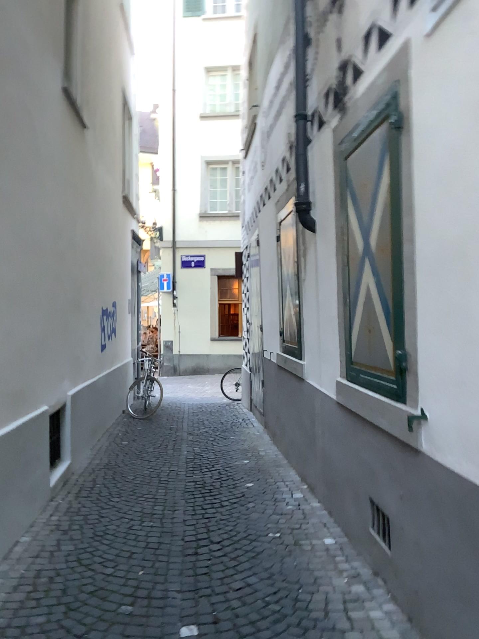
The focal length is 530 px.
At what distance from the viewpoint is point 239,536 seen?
3.45 m

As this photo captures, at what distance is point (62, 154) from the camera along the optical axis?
15.0 feet

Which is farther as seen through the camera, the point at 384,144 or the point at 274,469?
the point at 274,469

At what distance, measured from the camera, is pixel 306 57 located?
13.0 feet

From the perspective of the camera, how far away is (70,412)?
15.0 feet

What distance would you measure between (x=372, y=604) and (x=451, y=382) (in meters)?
1.28

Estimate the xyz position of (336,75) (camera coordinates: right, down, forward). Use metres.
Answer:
(0.64, -1.53, 3.43)

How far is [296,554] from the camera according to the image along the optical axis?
3.17 meters

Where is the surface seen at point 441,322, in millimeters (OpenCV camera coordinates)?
(809, 38, 2113)

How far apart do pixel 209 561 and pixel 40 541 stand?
1079 millimetres

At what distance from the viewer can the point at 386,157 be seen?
2.62m

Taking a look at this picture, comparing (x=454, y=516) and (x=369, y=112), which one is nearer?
(x=454, y=516)

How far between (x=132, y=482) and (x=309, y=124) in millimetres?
3285

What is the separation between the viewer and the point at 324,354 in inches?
156

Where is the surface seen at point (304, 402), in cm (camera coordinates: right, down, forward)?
(57, 77, 456)

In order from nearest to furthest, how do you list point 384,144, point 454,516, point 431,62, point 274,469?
point 454,516 < point 431,62 < point 384,144 < point 274,469

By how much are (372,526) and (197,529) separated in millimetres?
1249

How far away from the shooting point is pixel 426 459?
7.29 ft

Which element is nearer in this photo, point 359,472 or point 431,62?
point 431,62

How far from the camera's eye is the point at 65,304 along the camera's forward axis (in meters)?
4.64

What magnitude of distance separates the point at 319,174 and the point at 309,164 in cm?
28

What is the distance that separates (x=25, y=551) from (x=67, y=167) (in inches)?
124

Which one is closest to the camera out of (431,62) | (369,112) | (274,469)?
(431,62)
